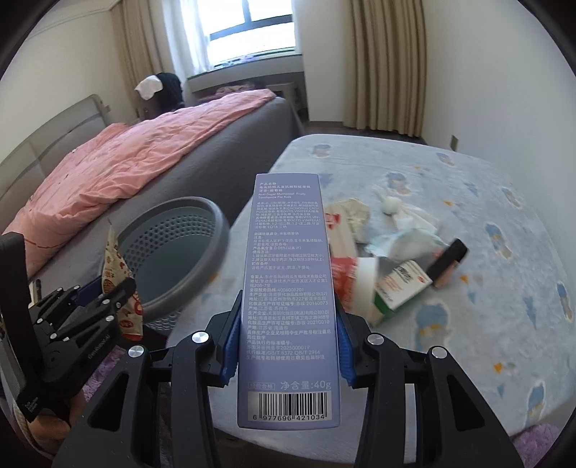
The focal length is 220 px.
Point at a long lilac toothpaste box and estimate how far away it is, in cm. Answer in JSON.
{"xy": [288, 387], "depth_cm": 7.5}
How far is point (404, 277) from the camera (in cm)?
21.2
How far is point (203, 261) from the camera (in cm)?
27.3
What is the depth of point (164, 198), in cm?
46.2
